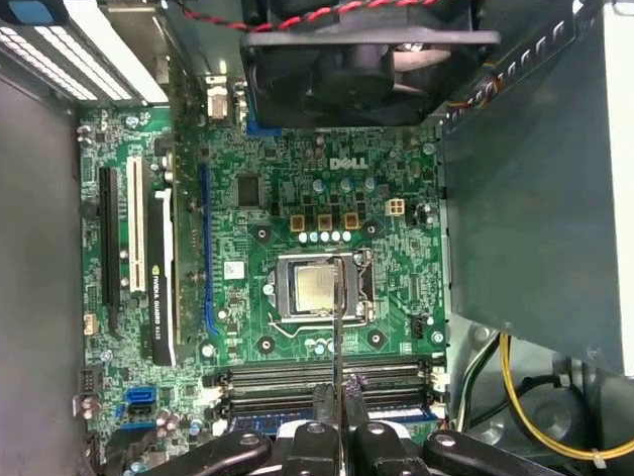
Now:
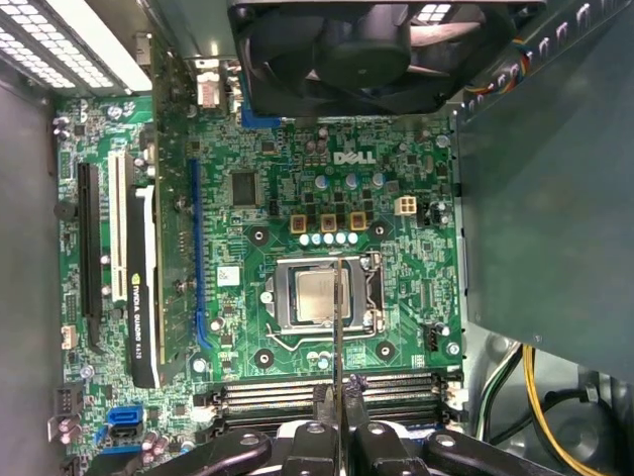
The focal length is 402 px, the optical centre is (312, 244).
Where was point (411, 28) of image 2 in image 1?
[395, 56]
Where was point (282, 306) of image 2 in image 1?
[282, 297]
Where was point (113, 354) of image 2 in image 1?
[130, 339]
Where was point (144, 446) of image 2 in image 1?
[158, 422]
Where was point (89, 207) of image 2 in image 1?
[109, 207]
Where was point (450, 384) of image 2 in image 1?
[434, 369]
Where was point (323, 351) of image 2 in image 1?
[319, 338]
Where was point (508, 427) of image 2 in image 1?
[488, 409]
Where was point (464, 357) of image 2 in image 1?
[448, 345]
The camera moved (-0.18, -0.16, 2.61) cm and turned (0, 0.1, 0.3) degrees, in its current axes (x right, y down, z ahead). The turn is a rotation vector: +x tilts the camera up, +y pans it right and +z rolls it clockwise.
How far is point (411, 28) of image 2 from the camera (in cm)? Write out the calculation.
In image 1: (395, 56)
Lens distortion: small
Corrected for the turn = (395, 56) rotated by (0, -0.1, -0.3) degrees = (393, 56)
Disparity in y = 56 - 28 = 28 px
Pixels from centre = 56 - 244 = -188 px
Depth = (focal length · move down - pixels from centre · move ahead) / disparity = (402 · (-0.16) - (-188) · 2.61) / 28 = (-64.32 - (-490.68)) / 28 = 426.36 / 28 = 15.2 cm
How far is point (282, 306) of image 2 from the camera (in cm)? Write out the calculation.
In image 1: (282, 297)
Lens distortion: small
Corrected for the turn = (282, 297) rotated by (0, -0.1, -0.3) degrees = (282, 297)
Disparity in y = 297 - 306 = -9 px, too small to triangulate
Estimated depth ≈ 24.2 cm
